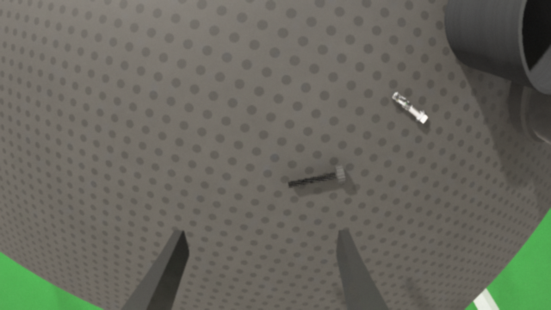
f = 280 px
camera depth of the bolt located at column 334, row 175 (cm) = 21
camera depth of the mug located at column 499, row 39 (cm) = 12
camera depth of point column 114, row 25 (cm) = 17
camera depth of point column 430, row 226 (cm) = 25
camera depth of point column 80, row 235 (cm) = 25
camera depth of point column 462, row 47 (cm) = 16
